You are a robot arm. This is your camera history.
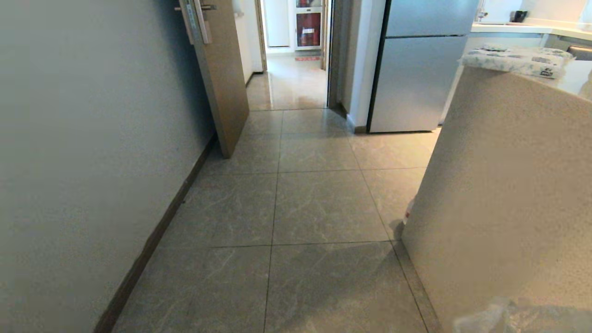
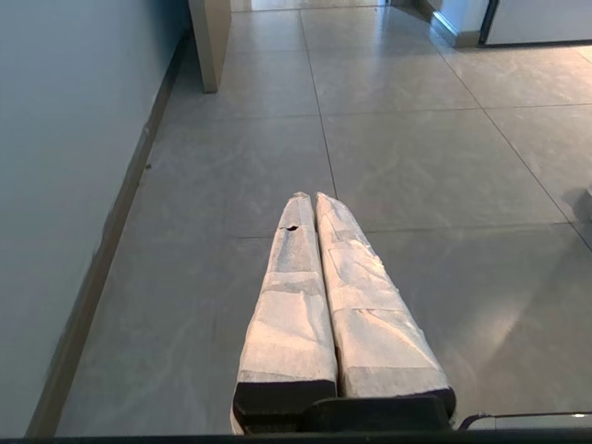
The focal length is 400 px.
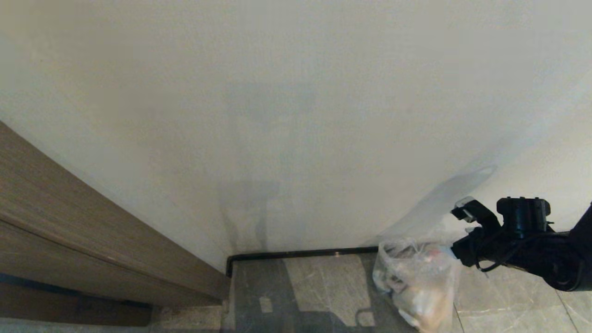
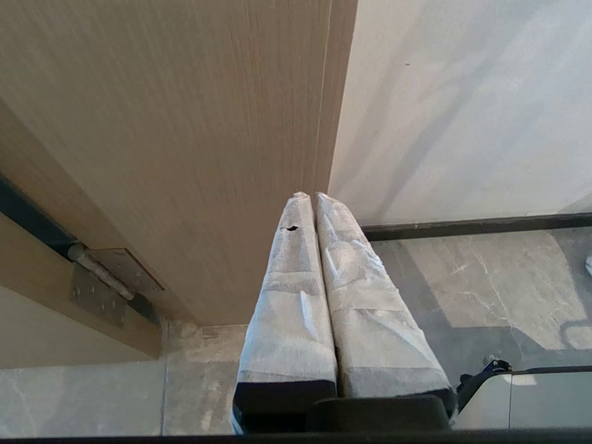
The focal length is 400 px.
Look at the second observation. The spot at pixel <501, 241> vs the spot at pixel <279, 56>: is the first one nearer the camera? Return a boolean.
True
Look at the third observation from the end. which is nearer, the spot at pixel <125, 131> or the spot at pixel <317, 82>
The spot at pixel <125, 131>
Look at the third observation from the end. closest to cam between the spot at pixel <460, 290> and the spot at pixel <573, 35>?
The spot at pixel <460, 290>
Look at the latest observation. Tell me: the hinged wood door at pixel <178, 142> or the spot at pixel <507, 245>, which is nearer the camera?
The hinged wood door at pixel <178, 142>
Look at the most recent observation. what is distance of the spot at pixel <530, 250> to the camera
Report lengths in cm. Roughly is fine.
About 81 cm
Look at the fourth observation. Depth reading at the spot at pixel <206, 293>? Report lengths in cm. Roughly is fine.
About 56 cm
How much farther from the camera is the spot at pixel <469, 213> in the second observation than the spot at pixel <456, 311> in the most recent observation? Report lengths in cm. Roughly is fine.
38 cm
